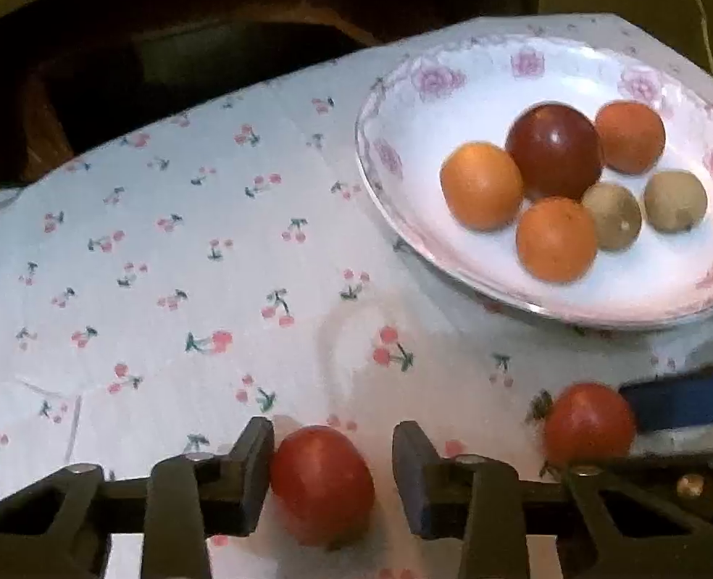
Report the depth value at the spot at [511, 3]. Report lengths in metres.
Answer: ~0.360 metres
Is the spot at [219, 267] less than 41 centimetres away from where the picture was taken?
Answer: Yep
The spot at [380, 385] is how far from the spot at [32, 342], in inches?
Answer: ~5.8 inches
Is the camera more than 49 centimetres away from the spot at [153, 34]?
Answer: Nope
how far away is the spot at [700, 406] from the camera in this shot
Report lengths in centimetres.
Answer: ~13.1 centimetres
